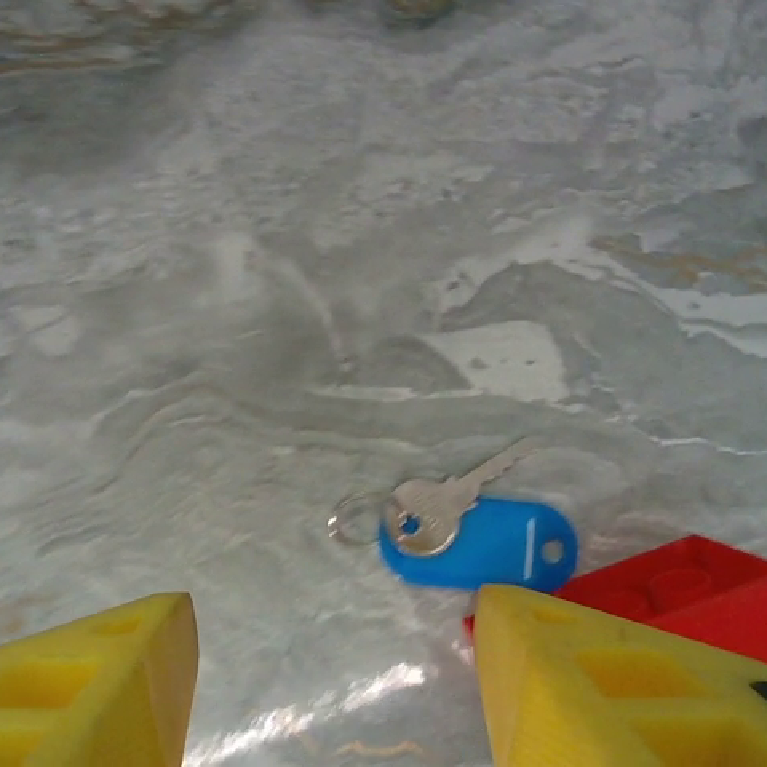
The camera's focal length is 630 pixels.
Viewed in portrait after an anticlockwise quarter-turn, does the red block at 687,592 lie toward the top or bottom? top
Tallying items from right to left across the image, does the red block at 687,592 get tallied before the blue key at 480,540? yes
